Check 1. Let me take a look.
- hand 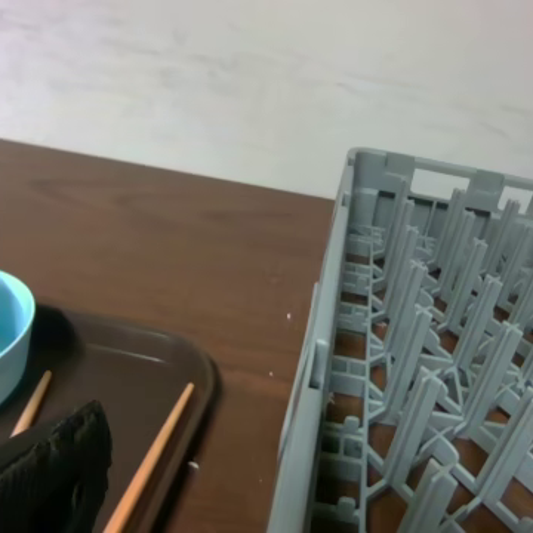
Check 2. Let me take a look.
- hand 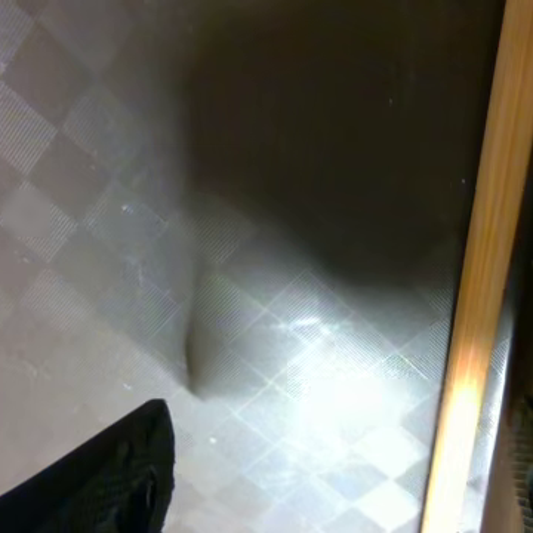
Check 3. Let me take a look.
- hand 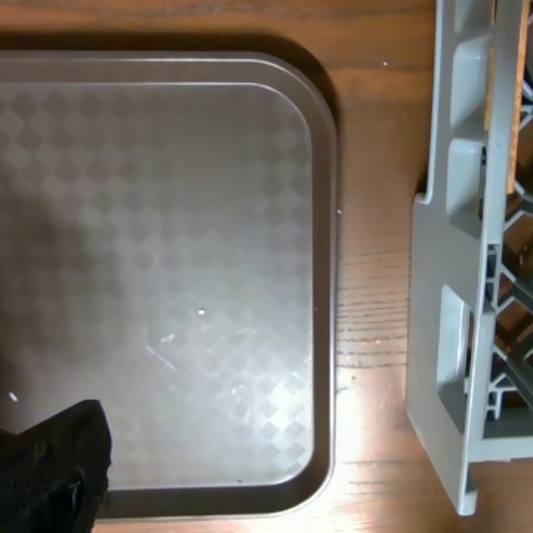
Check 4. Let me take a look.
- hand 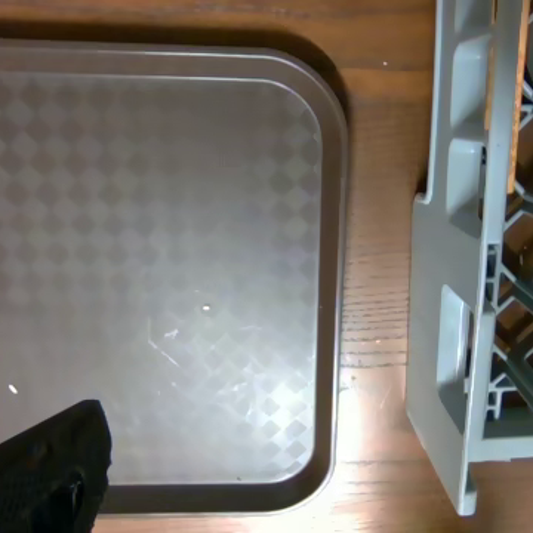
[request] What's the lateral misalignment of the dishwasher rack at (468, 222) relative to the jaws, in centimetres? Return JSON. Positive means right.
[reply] {"right_cm": 6.0}
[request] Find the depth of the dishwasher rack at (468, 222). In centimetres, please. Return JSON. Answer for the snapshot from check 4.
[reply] {"answer_cm": 21.0}
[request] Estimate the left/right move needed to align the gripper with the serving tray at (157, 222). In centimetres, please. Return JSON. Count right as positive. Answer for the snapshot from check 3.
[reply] {"right_cm": -10.3}
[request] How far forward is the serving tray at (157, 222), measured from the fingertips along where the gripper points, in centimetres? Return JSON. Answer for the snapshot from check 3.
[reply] {"answer_cm": 19.6}
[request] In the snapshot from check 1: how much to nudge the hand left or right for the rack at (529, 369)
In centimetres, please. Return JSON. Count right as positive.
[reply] {"right_cm": 14.5}
